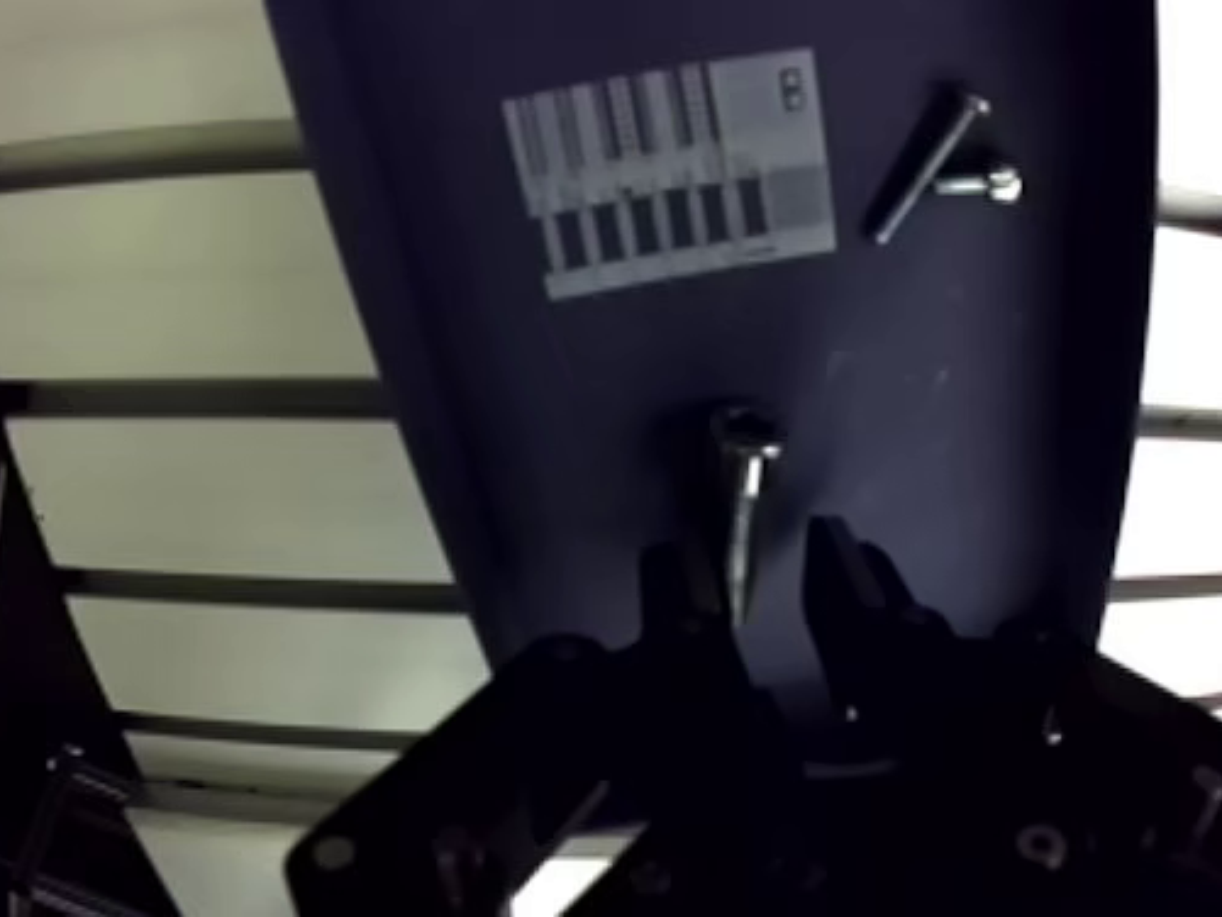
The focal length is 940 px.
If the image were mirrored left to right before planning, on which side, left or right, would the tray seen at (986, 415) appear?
left
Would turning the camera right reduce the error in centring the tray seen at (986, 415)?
yes
